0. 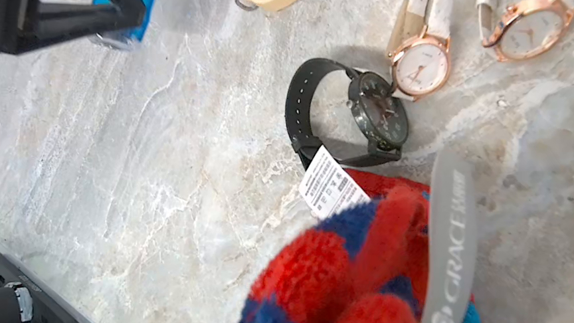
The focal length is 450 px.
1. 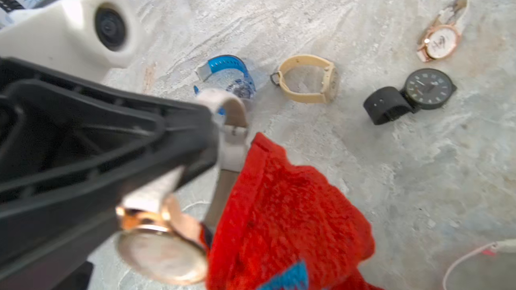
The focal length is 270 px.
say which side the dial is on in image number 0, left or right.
right
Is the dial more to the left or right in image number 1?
right
